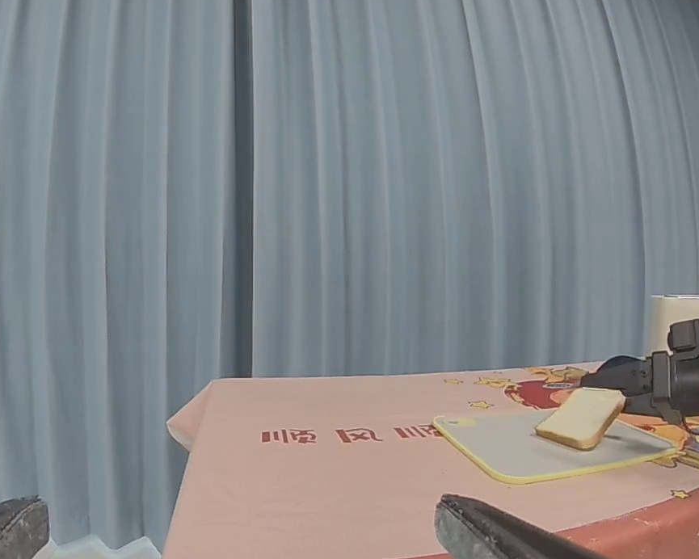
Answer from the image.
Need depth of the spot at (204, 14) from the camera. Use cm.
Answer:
123.7 centimeters
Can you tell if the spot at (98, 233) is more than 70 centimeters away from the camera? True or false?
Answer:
True
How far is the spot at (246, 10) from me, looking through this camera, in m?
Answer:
1.278 meters
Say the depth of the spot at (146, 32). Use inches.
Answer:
46.9 inches
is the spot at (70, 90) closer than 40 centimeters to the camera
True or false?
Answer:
False
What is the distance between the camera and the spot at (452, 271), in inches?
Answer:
56.2 inches
